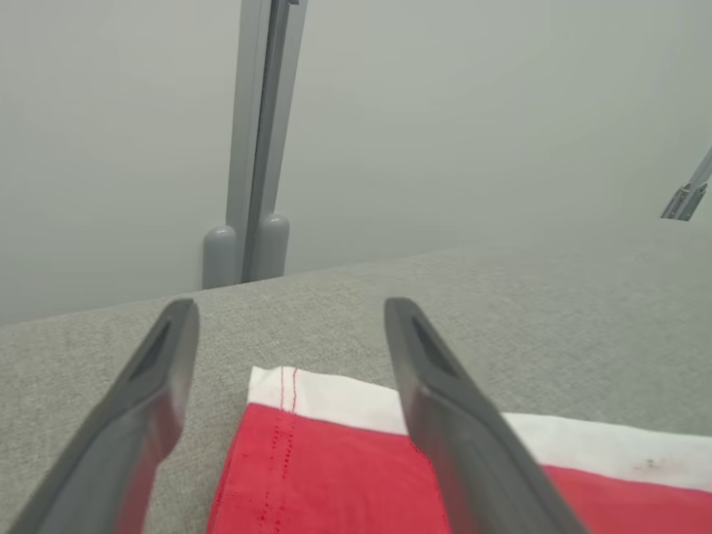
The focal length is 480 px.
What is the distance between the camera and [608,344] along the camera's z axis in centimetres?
27.9

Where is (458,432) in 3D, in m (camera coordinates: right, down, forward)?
(0.016, 0.026, 0.075)

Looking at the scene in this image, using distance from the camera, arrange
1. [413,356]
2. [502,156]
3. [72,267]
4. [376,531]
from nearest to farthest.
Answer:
1. [413,356]
2. [376,531]
3. [72,267]
4. [502,156]

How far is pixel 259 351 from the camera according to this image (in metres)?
0.212

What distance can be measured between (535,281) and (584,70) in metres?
0.525

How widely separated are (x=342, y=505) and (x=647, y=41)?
2.800ft

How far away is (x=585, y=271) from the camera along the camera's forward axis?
14.28 inches

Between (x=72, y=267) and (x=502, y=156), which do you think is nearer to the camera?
(x=72, y=267)

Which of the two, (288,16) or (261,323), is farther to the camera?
(288,16)

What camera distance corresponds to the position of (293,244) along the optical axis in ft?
2.044

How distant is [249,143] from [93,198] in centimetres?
16.7

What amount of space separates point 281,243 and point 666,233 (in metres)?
0.407

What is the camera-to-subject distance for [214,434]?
0.167 metres

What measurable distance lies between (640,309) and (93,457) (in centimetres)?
34.5

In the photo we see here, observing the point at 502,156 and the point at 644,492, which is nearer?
the point at 644,492

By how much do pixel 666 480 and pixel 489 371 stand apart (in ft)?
0.262

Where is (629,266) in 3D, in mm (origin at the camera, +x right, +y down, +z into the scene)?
(209, 0, 388)

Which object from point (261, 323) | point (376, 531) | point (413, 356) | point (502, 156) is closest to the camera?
point (413, 356)

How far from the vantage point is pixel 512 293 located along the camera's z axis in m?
0.309

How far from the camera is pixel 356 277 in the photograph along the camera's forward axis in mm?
300

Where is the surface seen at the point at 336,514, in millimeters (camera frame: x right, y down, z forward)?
(-6, 75, 141)

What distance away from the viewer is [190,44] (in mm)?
410

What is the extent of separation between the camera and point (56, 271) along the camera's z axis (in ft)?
1.465
